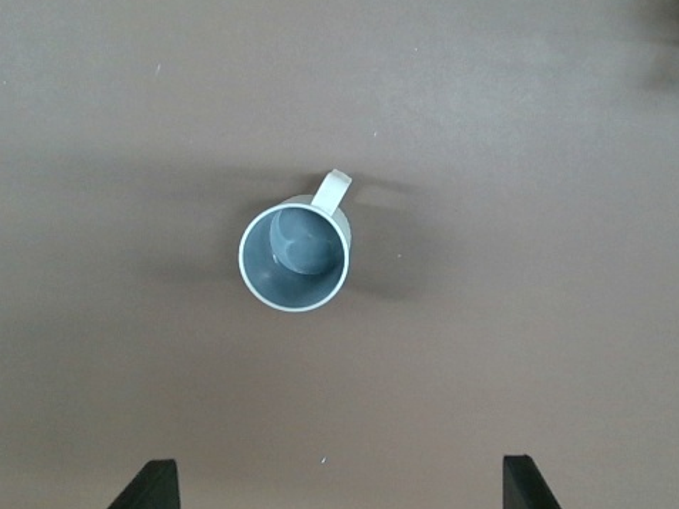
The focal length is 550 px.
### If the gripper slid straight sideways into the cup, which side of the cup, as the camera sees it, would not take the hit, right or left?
left

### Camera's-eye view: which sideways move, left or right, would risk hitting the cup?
left

